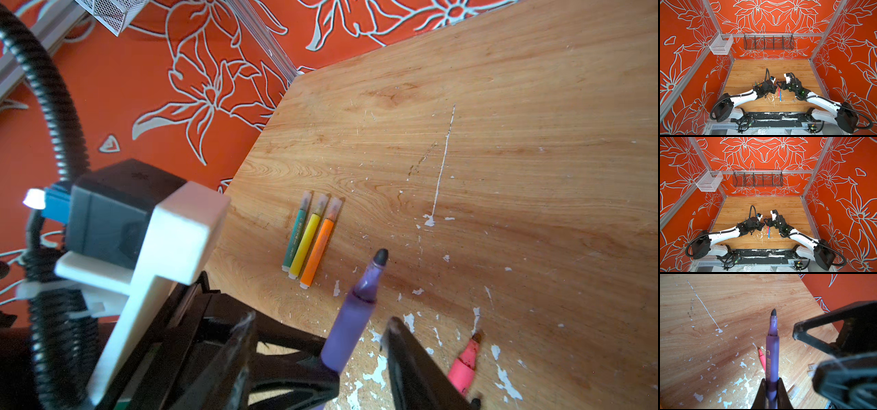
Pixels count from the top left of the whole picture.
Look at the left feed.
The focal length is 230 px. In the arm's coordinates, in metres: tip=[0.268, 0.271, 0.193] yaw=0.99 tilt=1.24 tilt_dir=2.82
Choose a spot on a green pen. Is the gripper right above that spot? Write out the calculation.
Green pen: at (295, 238)
Spot straight below the gripper: (358, 342)
Gap right in the image ≈ -0.165 m
Gap up in the image ≈ 0.173 m
Image right, in the arm's axes = (cos(yaw), sin(yaw)) = (cos(0.99), sin(0.99)) = (0.549, 0.836)
Image up, in the arm's axes = (-sin(yaw), cos(yaw)) = (-0.836, 0.549)
Move = gap right × image right + gap up × image up = -0.165 × (0.549, 0.836) + 0.173 × (-0.836, 0.549) = (-0.235, -0.043) m
Target = tip + move = (0.268, 0.271) + (-0.235, -0.043) = (0.033, 0.228) m
Length of the move = √((-0.235)² + (-0.043)²) = 0.239 m
Lined up (within 0.02 m)? 0.239 ≥ 0.02, so no
